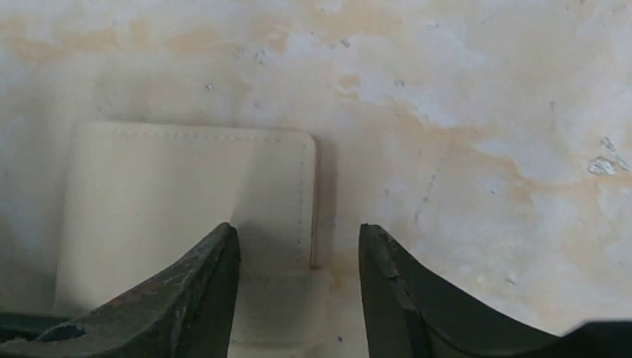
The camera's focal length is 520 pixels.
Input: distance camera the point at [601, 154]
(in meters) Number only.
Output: 0.161
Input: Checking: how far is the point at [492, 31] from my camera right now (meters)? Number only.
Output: 0.165
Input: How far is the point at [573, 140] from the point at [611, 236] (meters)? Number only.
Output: 0.032
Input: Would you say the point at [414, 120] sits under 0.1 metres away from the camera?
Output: no
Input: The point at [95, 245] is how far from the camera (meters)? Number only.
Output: 0.163
